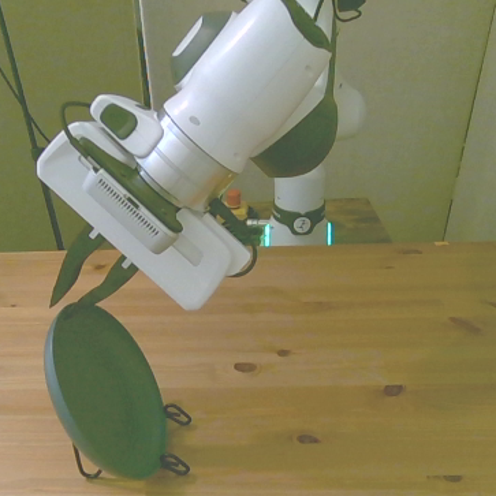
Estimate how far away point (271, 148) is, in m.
0.517
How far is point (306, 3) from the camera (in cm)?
59.7
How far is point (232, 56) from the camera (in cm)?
40.0
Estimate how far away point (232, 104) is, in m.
0.408
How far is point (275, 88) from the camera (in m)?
0.405
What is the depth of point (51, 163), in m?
0.473
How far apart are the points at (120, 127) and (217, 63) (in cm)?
9.6
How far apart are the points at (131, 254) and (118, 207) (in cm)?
4.5
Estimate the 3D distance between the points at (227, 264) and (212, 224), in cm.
3.8
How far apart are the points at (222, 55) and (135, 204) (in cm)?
14.6
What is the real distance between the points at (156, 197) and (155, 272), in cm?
7.2
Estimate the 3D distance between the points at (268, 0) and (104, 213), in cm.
22.0
